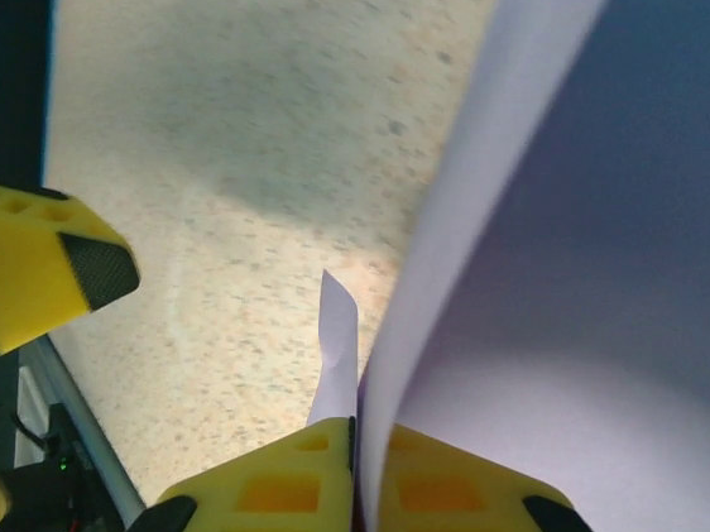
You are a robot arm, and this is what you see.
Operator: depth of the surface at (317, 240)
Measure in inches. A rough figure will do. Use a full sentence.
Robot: The surface at (317, 240) is at a depth of 8 in.
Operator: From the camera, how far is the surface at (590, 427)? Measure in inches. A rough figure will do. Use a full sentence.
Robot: From where the picture was taken, the surface at (590, 427) is about 5 in away.
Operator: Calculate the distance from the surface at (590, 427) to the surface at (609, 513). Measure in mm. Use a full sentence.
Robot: Measured point to point, the surface at (590, 427) and the surface at (609, 513) are 20 mm apart.
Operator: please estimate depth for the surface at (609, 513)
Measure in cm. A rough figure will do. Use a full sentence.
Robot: The distance from the camera to the surface at (609, 513) is 11 cm.
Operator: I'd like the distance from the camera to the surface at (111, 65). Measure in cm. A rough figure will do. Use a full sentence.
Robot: The distance between the lens and the surface at (111, 65) is 38 cm.
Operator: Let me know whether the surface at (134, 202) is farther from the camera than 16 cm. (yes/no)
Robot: yes
